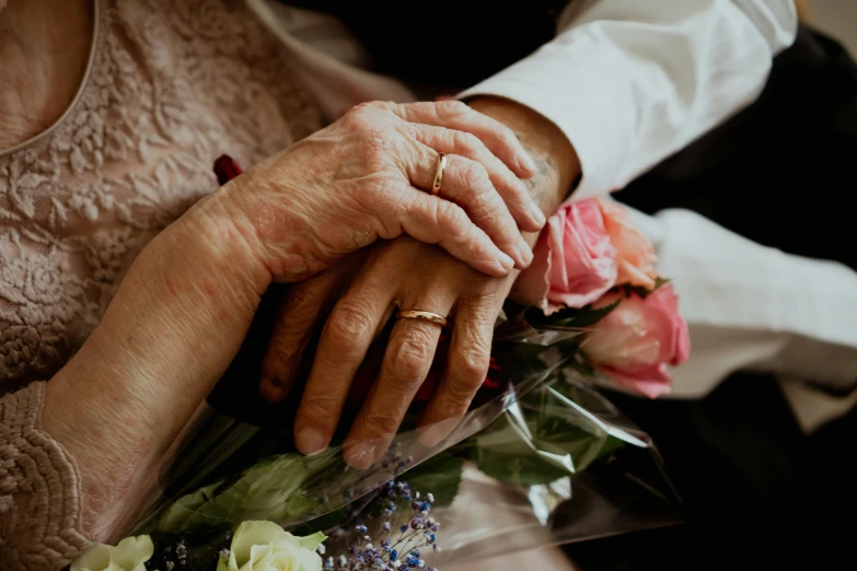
What's the camera depth reading for the gold wedding ring at (423, 316)?
1: 75.1 cm
2: 36.6 cm
2
What is the longest dimension of the gold wedding ring at (423, 316)?
1: 2.1 cm
2: 4.1 cm
1
